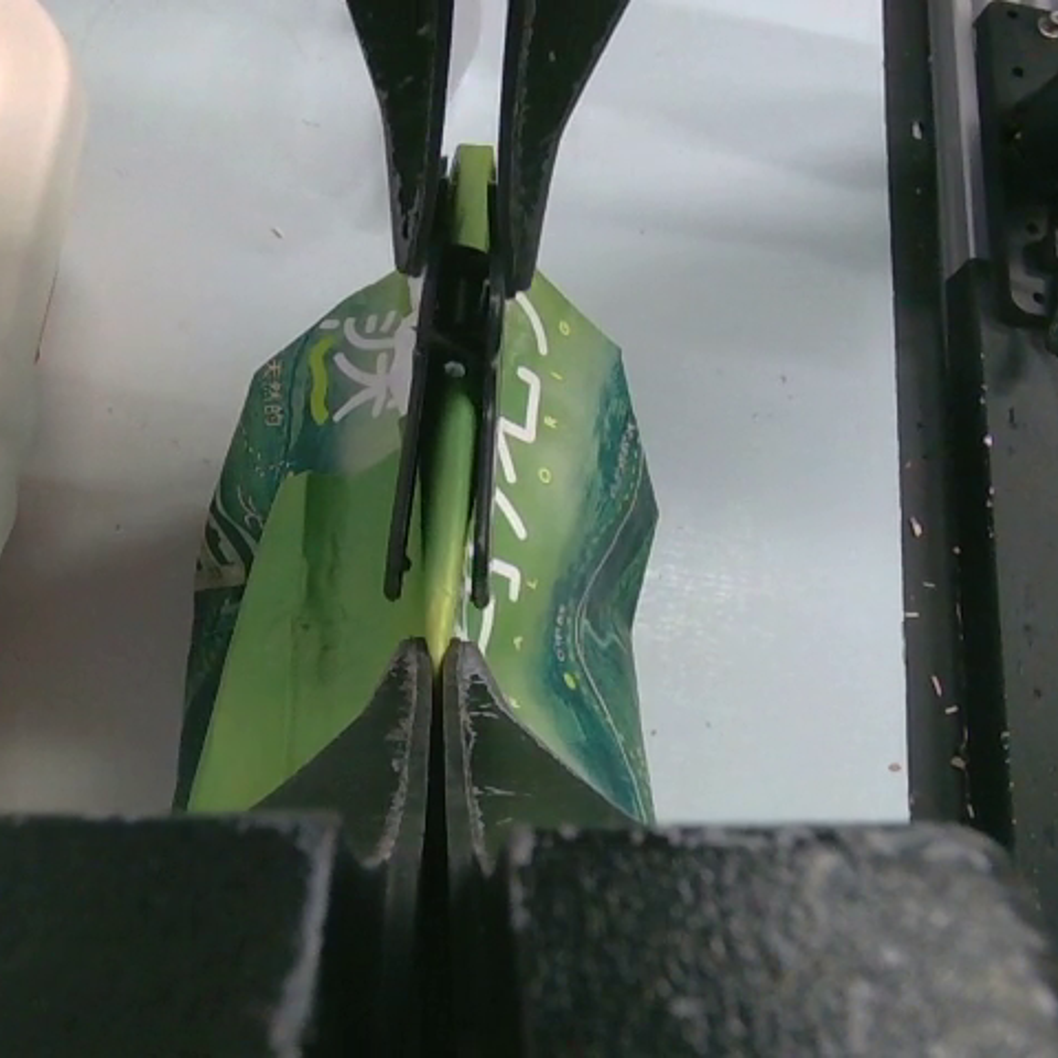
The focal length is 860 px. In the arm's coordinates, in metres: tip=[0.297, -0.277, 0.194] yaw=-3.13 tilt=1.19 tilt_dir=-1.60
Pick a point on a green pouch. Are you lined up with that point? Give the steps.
Green pouch: pixel (298, 629)
Where the gripper would land if lowered vertically: (440, 638)
Error right in the picture ≈ -0.028 m
Error up in the picture ≈ 0.011 m
Picture right, in the arm's axes = (cos(yaw), sin(yaw)) = (cos(-3.13), sin(-3.13)) = (-1.000, -0.012)
Picture up, in the arm's axes = (-sin(yaw), cos(yaw)) = (0.012, -1.000)
Move = error right · picture right + error up · picture up = -0.028 · (-1.000, -0.012) + 0.011 · (0.012, -1.000) = (0.028, -0.011) m
Goal = tip + move = (0.297, -0.277) + (0.028, -0.011) = (0.325, -0.288) m
Distance to move = √(0.028² + (-0.011)²) = 0.030 m
Lined up (within 0.02 m)? 0.030 ≥ 0.02, so no
